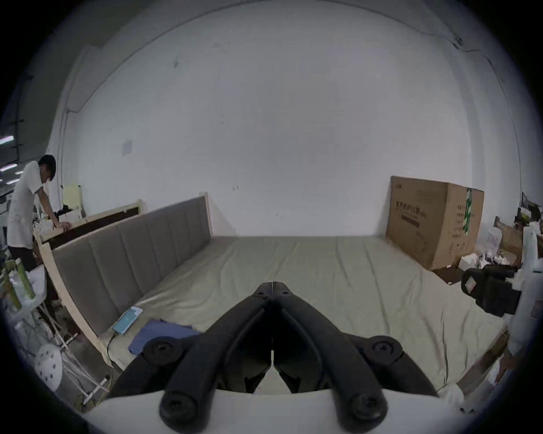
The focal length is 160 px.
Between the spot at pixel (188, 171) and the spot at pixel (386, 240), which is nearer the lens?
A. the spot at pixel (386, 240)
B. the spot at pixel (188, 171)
A
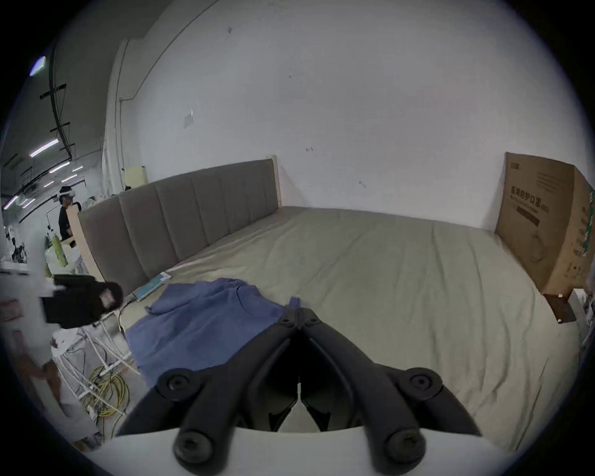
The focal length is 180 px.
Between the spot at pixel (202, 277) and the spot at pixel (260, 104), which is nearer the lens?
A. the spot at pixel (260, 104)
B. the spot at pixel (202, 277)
B
